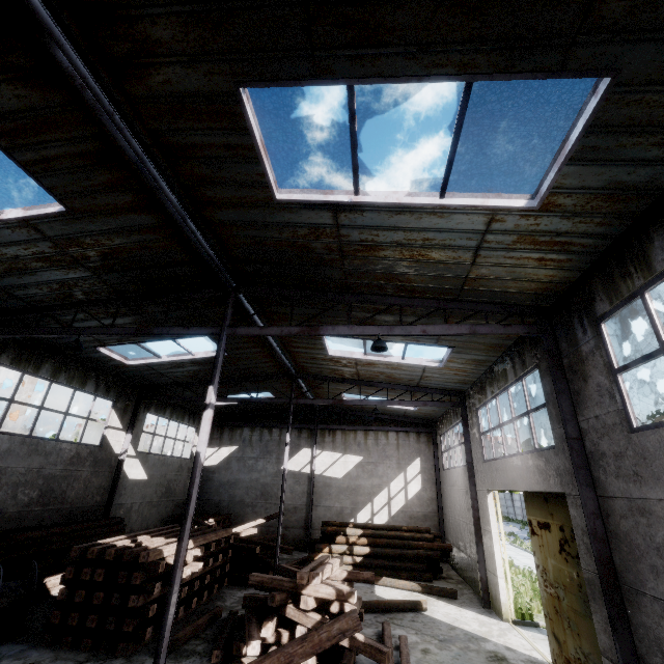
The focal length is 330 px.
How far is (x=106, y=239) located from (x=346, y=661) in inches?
411

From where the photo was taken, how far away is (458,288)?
307 inches

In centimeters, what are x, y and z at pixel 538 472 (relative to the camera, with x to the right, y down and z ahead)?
(525, 356, 841)

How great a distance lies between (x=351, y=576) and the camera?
9336 millimetres

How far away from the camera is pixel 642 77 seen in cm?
363

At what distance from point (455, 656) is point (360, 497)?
502 inches

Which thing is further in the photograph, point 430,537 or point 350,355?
point 430,537

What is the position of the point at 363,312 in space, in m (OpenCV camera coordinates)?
(0.92, -0.56, 9.60)

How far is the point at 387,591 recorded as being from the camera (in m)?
13.2

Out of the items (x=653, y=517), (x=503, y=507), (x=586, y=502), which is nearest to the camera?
(x=653, y=517)

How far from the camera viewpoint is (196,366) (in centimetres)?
1491

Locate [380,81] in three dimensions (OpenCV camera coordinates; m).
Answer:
(0.58, -3.03, 4.02)

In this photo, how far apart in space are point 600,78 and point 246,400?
1558 centimetres

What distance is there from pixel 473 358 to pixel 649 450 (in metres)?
6.47

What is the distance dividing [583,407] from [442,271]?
3900mm

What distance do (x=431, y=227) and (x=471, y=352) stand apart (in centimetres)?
618

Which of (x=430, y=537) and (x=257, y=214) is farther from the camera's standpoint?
(x=430, y=537)

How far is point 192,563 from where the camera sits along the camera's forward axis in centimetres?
1046

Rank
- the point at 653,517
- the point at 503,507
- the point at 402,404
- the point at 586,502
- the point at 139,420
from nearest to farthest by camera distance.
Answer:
1. the point at 653,517
2. the point at 586,502
3. the point at 402,404
4. the point at 139,420
5. the point at 503,507

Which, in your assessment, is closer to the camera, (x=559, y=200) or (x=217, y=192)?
(x=559, y=200)

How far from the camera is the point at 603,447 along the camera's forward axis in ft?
19.9

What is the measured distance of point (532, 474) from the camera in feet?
28.7

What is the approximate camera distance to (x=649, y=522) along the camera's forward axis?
5055mm
